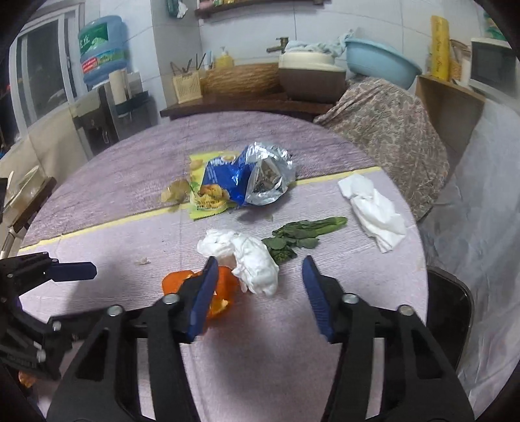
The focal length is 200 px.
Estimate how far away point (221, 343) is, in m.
0.124
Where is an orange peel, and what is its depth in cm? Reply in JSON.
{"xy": [227, 282], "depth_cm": 13.6}
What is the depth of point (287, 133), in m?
0.384
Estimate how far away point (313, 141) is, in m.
0.351
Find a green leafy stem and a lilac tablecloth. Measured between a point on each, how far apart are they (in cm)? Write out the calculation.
Green leafy stem: pixel (302, 234), depth ≈ 18.6 cm
Lilac tablecloth: pixel (260, 357), depth ≈ 11.5 cm
Gap in the image plane ≈ 9.2 cm
Depth gap = 18.6 − 11.5 = 7.1 cm
Distance = √(gap in the image plane² + depth gap²) = √(9.2² + 7.1²) = 11.6 cm
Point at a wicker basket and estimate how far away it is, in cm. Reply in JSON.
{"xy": [240, 78], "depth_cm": 65.3}
